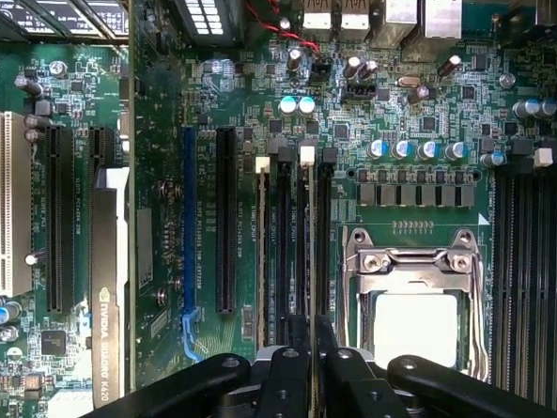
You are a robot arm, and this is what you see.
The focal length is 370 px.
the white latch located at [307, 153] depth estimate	170 millimetres
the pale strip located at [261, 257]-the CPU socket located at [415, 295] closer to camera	The pale strip
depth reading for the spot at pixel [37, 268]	184 millimetres
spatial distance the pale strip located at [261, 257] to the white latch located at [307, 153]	52 millimetres
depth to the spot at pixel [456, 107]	191 millimetres
